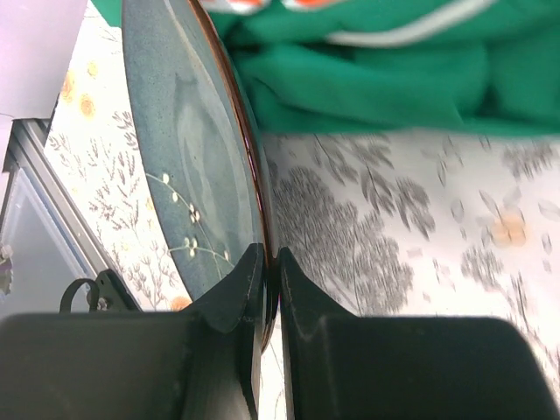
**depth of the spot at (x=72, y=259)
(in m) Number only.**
0.410

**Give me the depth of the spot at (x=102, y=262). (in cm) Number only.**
37.2

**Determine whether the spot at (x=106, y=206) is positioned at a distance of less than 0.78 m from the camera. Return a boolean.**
true

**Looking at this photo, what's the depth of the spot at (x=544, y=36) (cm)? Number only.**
11.5

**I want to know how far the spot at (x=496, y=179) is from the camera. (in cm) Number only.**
15.8

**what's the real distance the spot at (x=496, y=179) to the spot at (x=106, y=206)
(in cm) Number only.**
32.9

